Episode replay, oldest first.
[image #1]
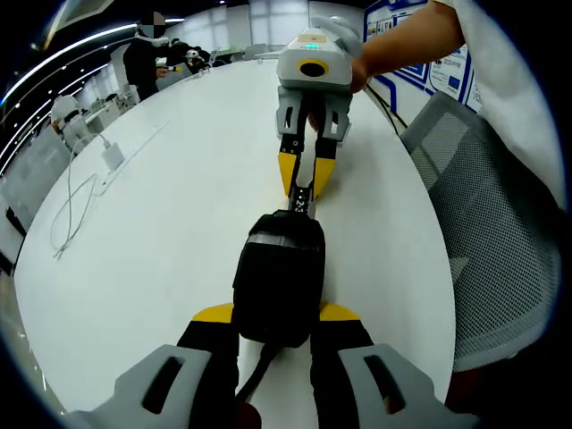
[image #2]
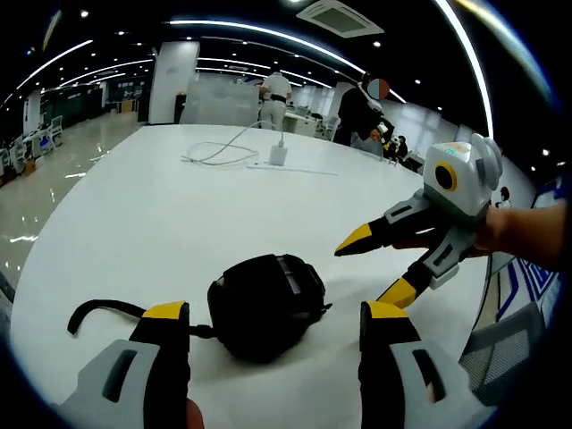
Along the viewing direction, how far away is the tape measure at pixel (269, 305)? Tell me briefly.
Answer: 10.0 cm.
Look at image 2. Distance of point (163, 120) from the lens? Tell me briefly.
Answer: That's 350.7 cm.
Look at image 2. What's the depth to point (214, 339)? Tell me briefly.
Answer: The depth is 13.6 cm.
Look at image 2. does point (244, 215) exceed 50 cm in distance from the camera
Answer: No
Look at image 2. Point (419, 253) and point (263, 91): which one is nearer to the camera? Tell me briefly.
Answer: That would be point (419, 253).
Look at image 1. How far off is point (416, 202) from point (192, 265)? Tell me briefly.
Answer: Straight line: 29.2 cm.
